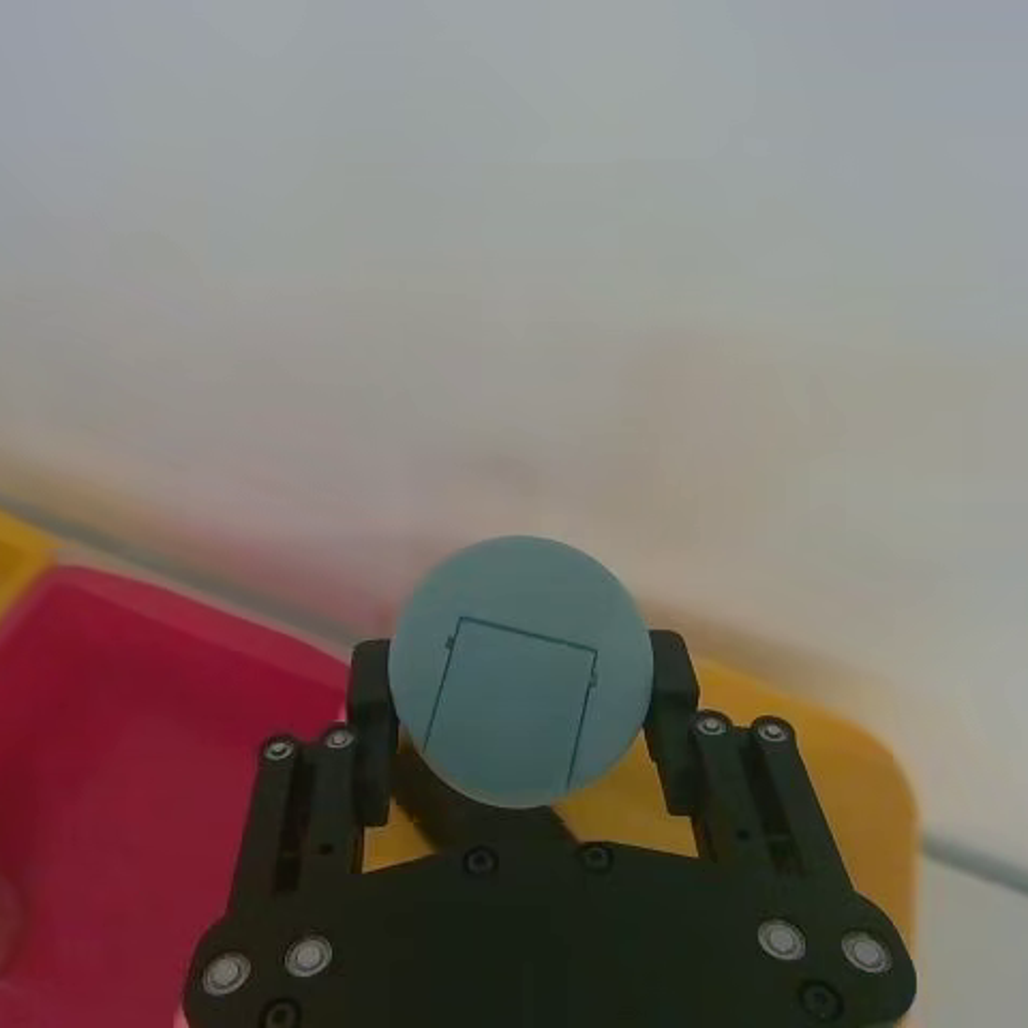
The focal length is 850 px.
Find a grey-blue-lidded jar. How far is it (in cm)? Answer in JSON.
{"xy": [521, 654], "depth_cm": 15.8}
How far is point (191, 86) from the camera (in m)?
0.23
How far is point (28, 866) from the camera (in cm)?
37.5
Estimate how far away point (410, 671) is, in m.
0.16
